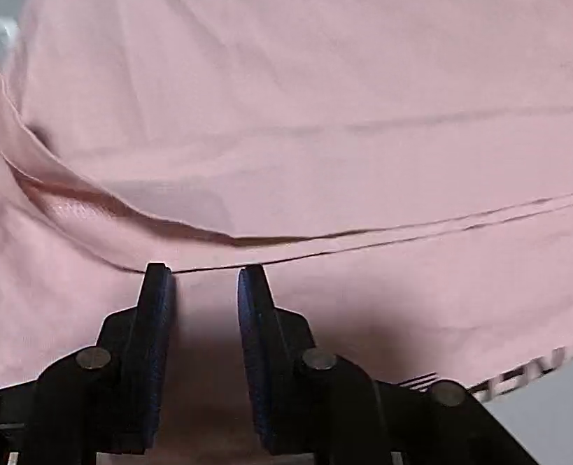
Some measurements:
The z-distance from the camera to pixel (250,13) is 0.175 meters.
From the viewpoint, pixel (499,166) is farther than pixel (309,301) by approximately 0.034 meters.
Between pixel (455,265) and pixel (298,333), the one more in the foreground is pixel (298,333).
